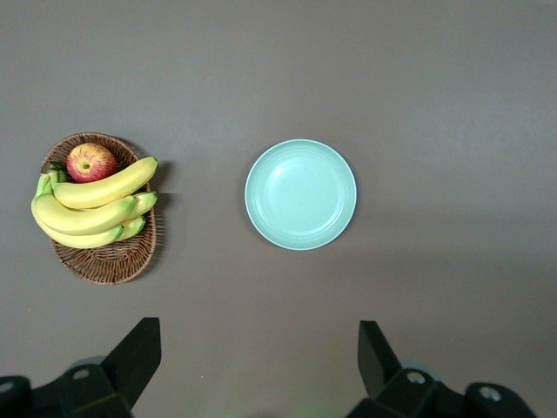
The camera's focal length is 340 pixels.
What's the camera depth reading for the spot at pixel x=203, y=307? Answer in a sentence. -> It's about 66.4 cm away.
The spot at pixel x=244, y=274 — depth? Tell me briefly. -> Approximately 65.2 cm.
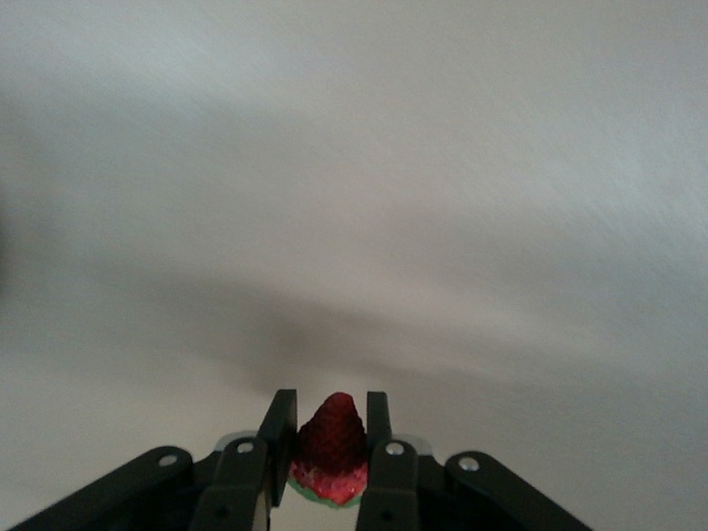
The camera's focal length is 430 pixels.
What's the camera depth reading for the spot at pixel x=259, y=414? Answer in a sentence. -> It's about 21.7 cm away.
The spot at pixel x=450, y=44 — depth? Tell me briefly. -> Approximately 16.8 cm.
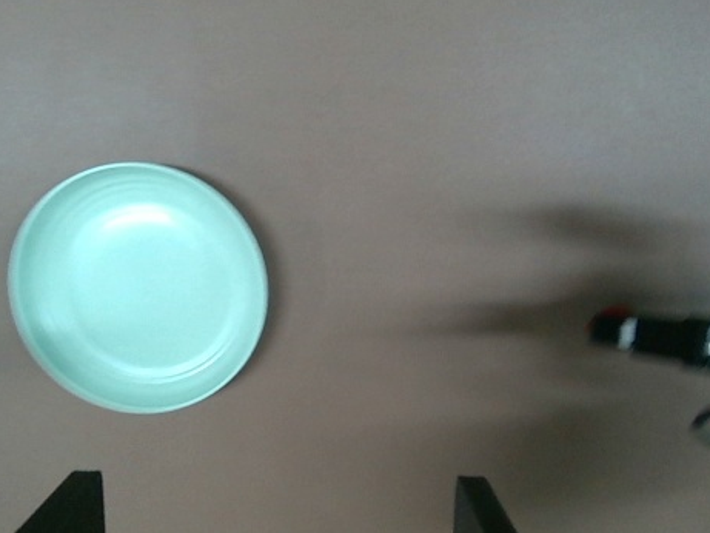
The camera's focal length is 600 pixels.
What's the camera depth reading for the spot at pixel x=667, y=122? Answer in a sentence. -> It's about 47.8 cm away.
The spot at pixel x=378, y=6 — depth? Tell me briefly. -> Approximately 44.9 cm.
